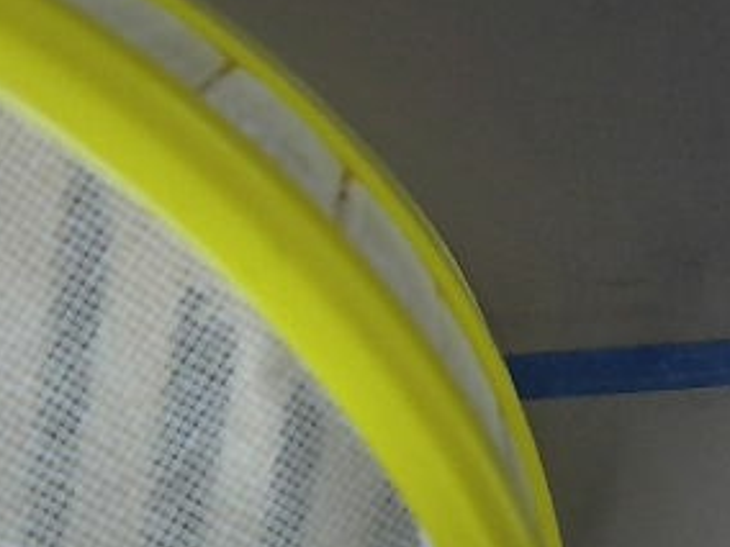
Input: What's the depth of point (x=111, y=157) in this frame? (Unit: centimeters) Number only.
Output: 9.5
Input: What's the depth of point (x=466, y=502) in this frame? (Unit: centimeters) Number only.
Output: 10.5
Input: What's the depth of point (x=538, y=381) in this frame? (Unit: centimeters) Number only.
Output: 23.7
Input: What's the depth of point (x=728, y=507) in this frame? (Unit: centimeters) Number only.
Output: 24.4
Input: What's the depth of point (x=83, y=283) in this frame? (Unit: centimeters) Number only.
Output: 13.7
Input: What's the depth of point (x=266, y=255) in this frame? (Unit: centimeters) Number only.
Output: 9.8
